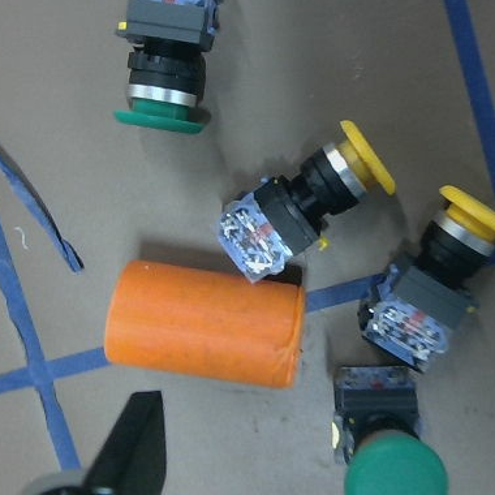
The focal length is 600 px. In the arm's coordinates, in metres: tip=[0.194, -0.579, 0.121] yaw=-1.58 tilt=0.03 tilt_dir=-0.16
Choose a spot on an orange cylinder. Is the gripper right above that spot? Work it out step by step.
Orange cylinder: at (181, 319)
Going straight down, the gripper lands at: (323, 282)
Gap right in the picture ≈ -0.060 m
Gap up in the picture ≈ -0.004 m
Picture right, in the arm's axes = (cos(yaw), sin(yaw)) = (cos(-1.58), sin(-1.58)) = (-0.009, -1.000)
Picture up, in the arm's axes = (-sin(yaw), cos(yaw)) = (1.000, -0.009)
Move = gap right × picture right + gap up × picture up = -0.060 × (-0.009, -1.000) + (-0.004) × (1.000, -0.009) = (-0.003, 0.060) m
Target = tip + move = (0.194, -0.579) + (-0.003, 0.060) = (0.191, -0.519) m
Distance to move = √((-0.003)² + 0.060²) = 0.060 m
Lined up (within 0.02 m)? 0.060 ≥ 0.02, so no
